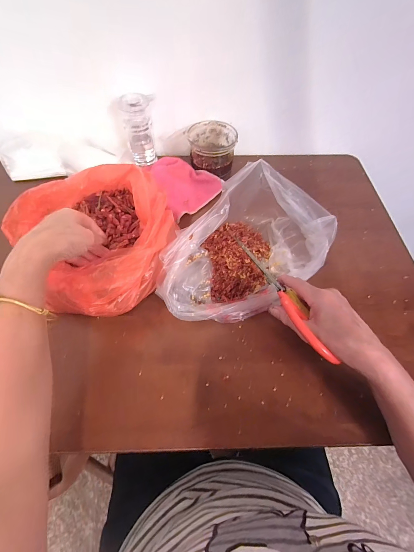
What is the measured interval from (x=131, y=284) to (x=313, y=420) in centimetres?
29.2

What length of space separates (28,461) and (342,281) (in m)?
0.513

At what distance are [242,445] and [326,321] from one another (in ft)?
0.599

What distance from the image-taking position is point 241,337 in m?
0.392

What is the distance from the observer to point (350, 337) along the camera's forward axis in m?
0.285

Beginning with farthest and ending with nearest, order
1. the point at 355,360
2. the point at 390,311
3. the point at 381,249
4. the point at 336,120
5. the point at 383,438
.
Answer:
the point at 336,120 → the point at 381,249 → the point at 390,311 → the point at 383,438 → the point at 355,360

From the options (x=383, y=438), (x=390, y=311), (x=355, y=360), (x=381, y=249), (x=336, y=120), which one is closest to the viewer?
(x=355, y=360)

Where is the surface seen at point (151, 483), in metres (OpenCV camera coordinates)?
(-0.139, 0.516, 0.645)

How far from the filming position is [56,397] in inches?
13.25

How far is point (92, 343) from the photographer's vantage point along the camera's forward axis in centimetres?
38.6

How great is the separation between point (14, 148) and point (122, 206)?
304 millimetres

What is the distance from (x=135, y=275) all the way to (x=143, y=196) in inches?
4.69

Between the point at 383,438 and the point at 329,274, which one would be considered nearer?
the point at 383,438

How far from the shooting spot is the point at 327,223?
38.9 centimetres

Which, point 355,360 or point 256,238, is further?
point 256,238

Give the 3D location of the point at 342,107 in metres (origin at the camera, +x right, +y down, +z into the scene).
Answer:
(0.356, -0.441, 0.682)

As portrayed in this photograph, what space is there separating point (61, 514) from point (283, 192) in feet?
3.877

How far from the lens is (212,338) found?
391mm

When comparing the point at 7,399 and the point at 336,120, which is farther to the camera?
the point at 336,120

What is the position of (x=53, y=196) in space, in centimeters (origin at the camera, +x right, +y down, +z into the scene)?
(-25.1, -13.1, 42.5)

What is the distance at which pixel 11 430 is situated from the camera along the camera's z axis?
0.217 m

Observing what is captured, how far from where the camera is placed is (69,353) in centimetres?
37.5

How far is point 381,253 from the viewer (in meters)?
0.491
